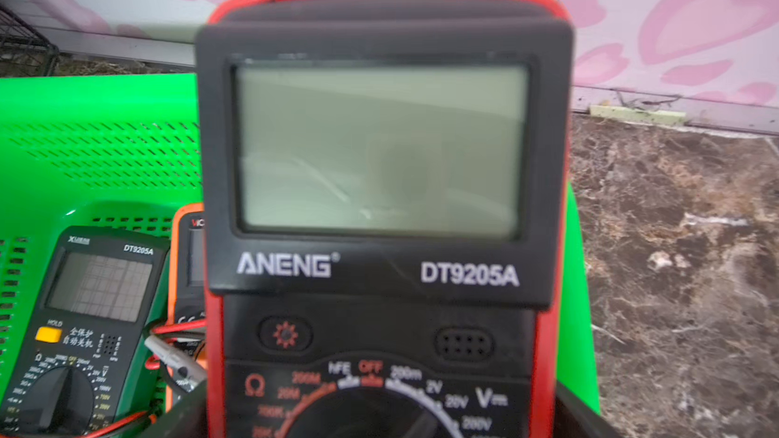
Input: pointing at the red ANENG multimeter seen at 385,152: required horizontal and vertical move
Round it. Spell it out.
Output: zero centimetres right, then seven centimetres up
